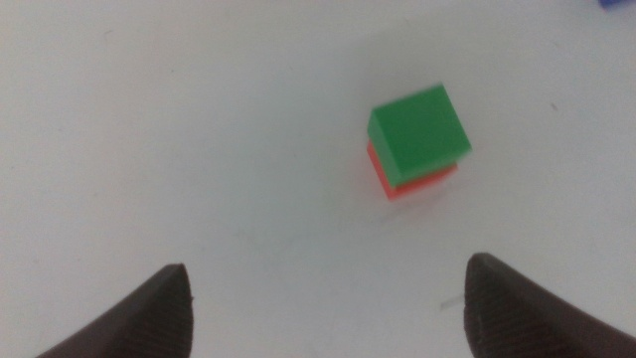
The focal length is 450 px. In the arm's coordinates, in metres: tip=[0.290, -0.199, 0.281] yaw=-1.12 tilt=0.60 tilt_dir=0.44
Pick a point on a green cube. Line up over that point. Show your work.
Green cube: at (418, 138)
Spot straight below the gripper: (326, 289)
Offset right in the picture ≈ 0.060 m
Offset up in the picture ≈ 0.089 m
Picture right, in the arm's axes = (cos(yaw), sin(yaw)) = (cos(-1.12), sin(-1.12)) = (0.436, -0.900)
Picture up, in the arm's axes = (-sin(yaw), cos(yaw)) = (0.900, 0.436)
Move = offset right × picture right + offset up × picture up = 0.060 × (0.436, -0.900) + 0.089 × (0.900, 0.436) = (0.106, -0.015) m
Target = tip + move = (0.290, -0.199) + (0.106, -0.015) = (0.396, -0.214) m
Length of the move = √(0.106² + (-0.015)²) = 0.107 m
Lined up before moving (within 0.02 m)? 0.107 ≥ 0.02, so no
